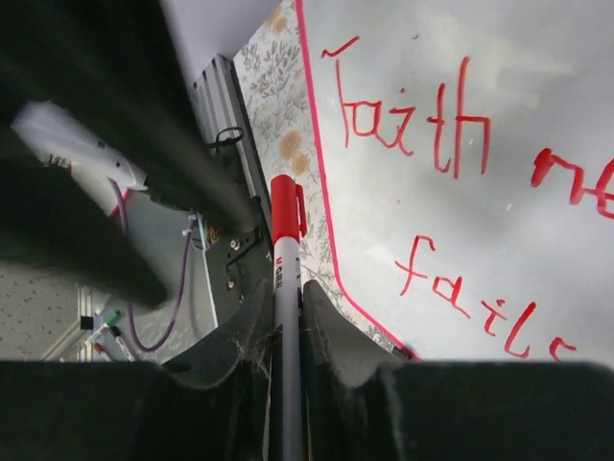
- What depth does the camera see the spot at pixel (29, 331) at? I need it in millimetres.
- About 1957 mm.
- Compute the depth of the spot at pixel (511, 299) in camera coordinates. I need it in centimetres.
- About 22 cm.
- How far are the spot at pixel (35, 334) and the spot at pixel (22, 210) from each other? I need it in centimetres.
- About 231 cm.
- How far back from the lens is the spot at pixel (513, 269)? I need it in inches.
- About 8 in.
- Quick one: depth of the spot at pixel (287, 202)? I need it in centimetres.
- About 18 cm.
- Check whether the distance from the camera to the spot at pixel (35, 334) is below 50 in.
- No.
